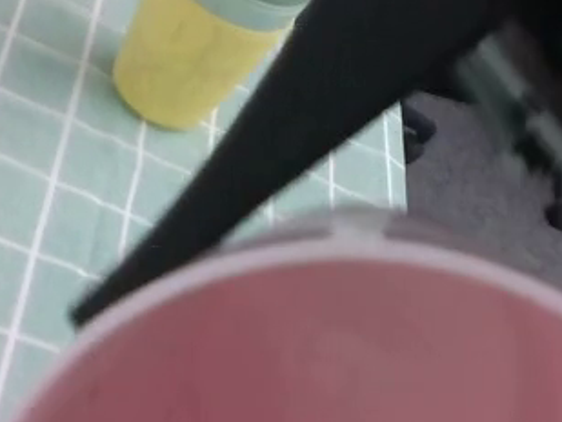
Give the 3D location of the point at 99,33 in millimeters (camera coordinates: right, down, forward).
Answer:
(-101, -99, 618)

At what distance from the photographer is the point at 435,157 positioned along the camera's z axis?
6.957 ft

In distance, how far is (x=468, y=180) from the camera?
2129 mm

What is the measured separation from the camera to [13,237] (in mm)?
485

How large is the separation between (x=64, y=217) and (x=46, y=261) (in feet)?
0.101

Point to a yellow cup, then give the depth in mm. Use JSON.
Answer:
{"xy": [204, 15], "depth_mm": 530}

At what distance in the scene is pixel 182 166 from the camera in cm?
58.1

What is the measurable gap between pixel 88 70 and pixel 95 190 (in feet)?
0.288

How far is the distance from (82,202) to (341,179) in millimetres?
184

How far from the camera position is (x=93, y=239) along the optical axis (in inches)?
20.12

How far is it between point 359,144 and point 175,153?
0.483 ft

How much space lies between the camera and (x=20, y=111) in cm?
54.1

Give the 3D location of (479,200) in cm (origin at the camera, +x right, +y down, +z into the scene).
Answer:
(37.4, -1.8, 210.1)

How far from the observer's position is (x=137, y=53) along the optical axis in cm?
56.7

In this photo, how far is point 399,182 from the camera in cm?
68.5
